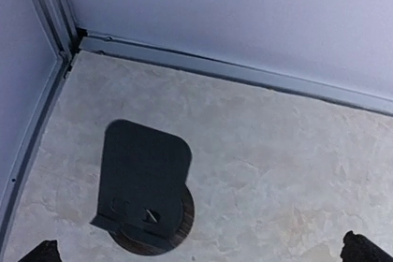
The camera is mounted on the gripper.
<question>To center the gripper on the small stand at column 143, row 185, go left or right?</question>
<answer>left</answer>
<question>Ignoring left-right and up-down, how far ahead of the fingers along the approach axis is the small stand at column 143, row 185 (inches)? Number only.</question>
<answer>5.1</answer>
